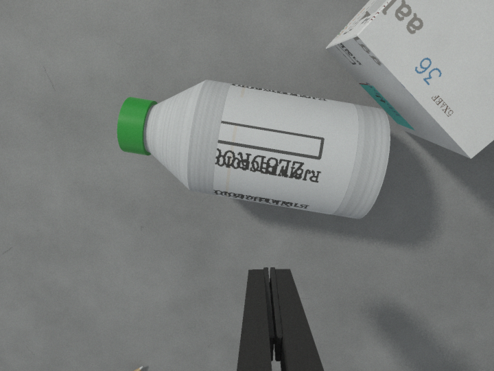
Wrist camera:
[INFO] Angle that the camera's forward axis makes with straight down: 19°
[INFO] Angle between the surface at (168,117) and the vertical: 46°
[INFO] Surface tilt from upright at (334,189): 73°
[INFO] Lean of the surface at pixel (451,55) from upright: 90°
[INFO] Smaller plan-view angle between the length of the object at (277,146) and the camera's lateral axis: 9°
